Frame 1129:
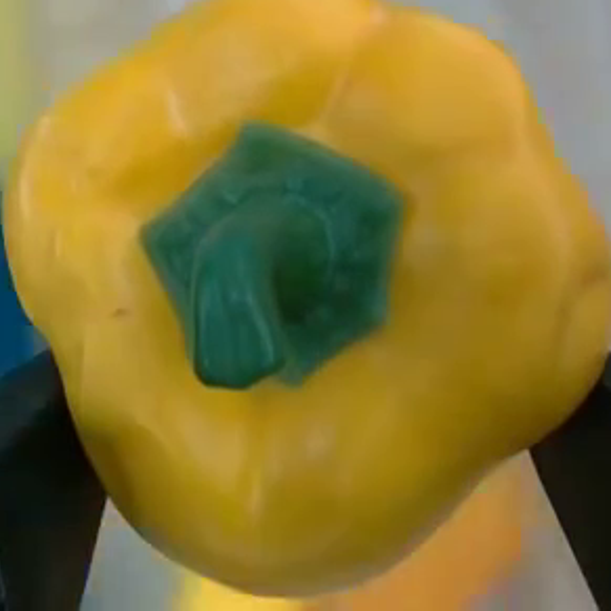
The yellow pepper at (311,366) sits seven centimetres from the camera.
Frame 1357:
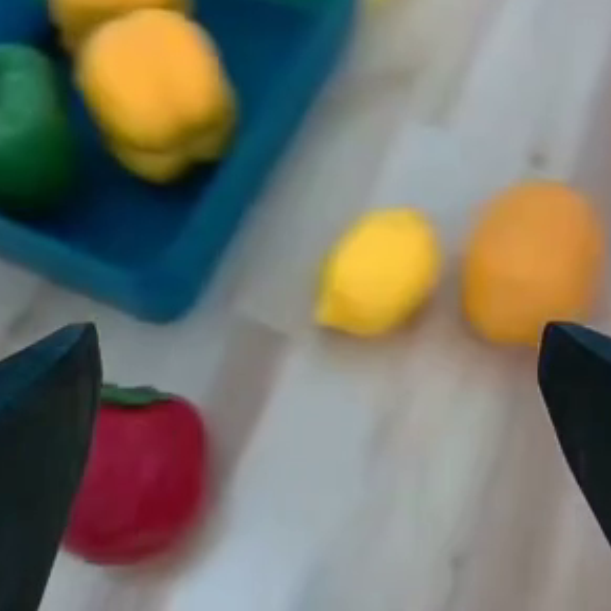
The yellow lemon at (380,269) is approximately five centimetres in width.
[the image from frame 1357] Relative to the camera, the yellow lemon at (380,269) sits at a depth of twenty-nine centimetres.
